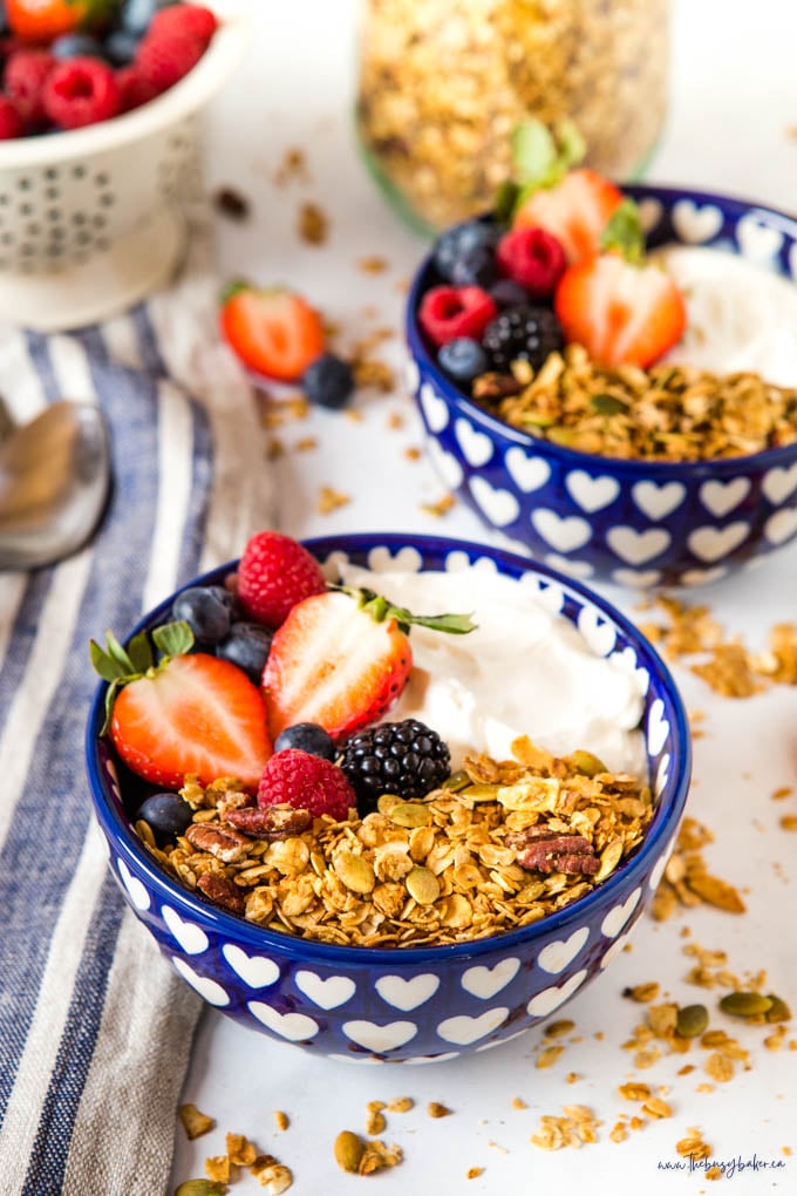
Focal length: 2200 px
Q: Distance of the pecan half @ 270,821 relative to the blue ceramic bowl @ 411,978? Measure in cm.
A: 5.5
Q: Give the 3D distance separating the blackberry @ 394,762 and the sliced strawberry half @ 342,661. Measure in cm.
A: 3.5
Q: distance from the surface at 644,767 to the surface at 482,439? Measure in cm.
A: 12.8
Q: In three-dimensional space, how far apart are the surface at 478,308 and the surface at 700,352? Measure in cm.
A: 7.3
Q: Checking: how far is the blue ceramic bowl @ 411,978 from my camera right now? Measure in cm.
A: 48.6
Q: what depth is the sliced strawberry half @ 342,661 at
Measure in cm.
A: 55.3
